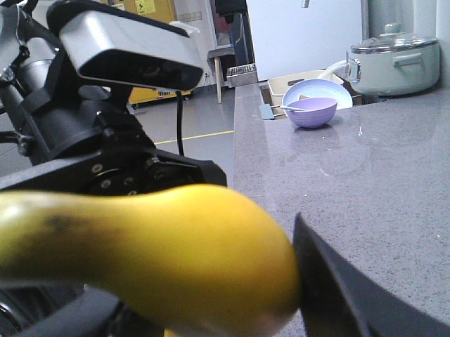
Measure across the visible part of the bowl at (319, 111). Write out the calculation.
True span ~ 12.2 cm
Opposite edges: (285, 113), (335, 113)
Span in pixels = 335 - 285 = 50 px
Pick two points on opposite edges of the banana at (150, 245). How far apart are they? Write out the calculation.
True span ~ 2.6 cm
Opposite edges: (150, 194), (150, 320)
Span in pixels = 320 - 194 = 126 px
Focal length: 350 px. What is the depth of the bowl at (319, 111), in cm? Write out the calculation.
Depth = focal length * true span / span in pixels = 350 * 12.2 / 50 = 85.4 cm
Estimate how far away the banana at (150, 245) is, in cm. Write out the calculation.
Depth = focal length * true span / span in pixels = 350 * 2.6 / 126 = 7.2 cm
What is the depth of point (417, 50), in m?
0.937
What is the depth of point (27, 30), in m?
0.265
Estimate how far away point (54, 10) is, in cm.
15.5
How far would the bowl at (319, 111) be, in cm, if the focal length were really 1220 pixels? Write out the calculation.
Depth = focal length * true span / span in pixels = 1220 * 12.2 / 50 = 297.7 cm
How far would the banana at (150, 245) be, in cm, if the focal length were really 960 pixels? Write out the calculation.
Depth = focal length * true span / span in pixels = 960 * 2.6 / 126 = 19.8 cm
